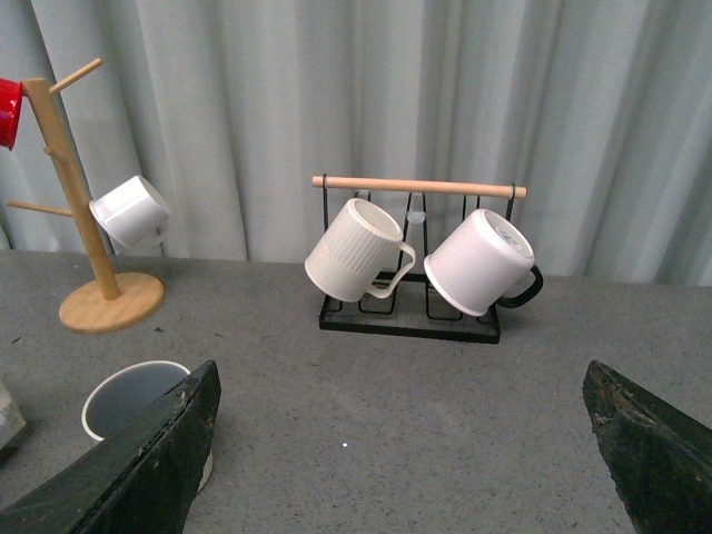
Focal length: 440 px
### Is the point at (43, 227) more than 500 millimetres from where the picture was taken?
Yes.

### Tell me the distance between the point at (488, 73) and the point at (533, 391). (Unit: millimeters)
393

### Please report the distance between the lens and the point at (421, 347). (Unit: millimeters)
534

